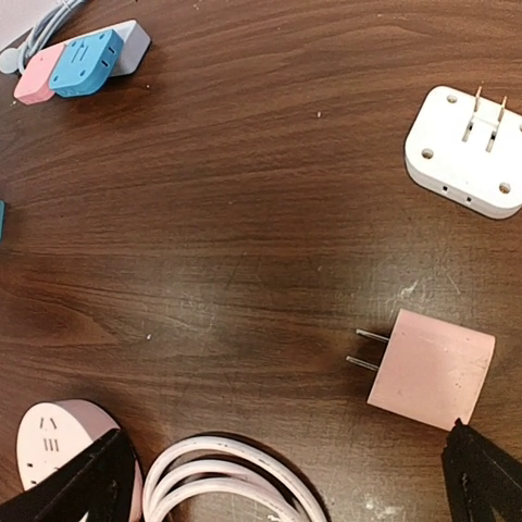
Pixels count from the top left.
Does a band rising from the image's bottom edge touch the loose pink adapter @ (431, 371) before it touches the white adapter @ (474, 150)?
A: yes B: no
A: yes
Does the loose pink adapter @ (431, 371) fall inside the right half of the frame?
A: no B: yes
B: yes
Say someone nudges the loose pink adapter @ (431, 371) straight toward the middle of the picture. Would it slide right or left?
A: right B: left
B: left
